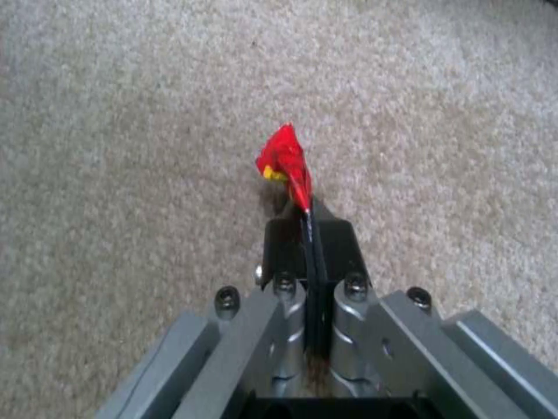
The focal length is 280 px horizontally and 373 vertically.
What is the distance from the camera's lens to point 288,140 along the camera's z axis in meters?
0.14
